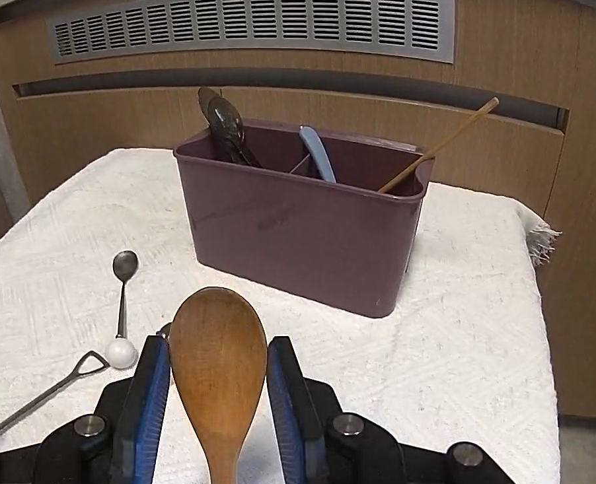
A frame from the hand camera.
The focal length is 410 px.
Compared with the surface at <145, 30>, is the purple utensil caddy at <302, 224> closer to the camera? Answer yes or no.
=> Yes.
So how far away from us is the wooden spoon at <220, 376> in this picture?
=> Close to 11.1 centimeters.
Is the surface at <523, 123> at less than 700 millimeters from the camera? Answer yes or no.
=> Yes.
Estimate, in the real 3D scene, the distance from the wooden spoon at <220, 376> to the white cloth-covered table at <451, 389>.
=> Somewhere around 19.7 centimeters.
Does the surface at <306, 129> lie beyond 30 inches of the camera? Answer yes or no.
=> No.
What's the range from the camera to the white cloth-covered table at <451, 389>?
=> Around 24.9 centimeters.
